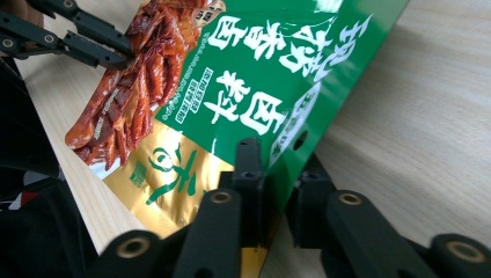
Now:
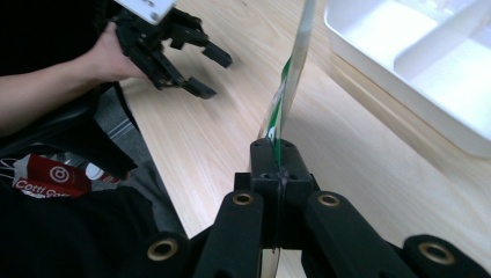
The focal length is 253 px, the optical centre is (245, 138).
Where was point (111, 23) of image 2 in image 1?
out of view
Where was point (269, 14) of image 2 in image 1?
out of view
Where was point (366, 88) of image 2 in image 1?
out of view
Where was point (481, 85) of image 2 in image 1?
out of view
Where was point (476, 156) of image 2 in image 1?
out of view
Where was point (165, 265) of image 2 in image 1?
on the gripper
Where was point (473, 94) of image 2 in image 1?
out of view
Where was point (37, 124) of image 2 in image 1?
out of view
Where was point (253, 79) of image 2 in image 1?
out of view
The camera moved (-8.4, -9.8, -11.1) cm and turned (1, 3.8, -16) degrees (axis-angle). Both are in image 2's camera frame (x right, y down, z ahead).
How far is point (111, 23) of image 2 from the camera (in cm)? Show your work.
Same point in image 1: out of view, so can't triangulate
Estimated depth ~ 31.3 cm
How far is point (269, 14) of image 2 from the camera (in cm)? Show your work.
Same point in image 1: out of view, so can't triangulate
Estimated depth ~ 40.1 cm
